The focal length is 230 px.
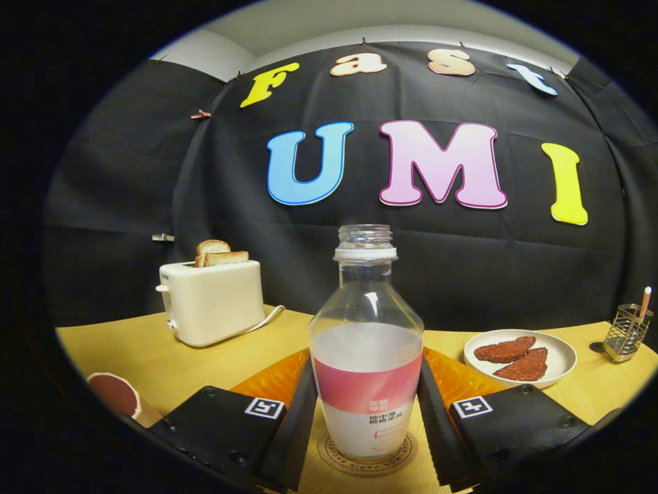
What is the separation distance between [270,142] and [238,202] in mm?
285

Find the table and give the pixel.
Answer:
(151,358)

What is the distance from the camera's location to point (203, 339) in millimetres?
347

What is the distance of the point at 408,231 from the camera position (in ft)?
1.781

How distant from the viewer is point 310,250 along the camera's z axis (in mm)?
664

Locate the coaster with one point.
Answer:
(337, 459)

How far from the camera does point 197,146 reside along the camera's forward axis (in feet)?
3.158

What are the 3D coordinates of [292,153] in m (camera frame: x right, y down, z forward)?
(-0.134, -0.357, 0.700)

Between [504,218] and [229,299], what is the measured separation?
26.45 inches

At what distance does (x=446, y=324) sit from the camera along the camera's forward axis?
0.497 m

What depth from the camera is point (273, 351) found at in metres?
0.353

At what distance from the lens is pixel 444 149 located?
0.498 metres

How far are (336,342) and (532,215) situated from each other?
615 mm

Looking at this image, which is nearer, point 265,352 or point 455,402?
point 455,402

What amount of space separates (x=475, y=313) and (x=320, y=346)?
0.541 meters

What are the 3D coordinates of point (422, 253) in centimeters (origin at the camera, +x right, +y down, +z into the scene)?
(23.3, 1.9, 52.7)

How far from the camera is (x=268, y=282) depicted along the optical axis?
0.735 m

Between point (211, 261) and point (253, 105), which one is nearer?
point (211, 261)

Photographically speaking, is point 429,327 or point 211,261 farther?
point 429,327
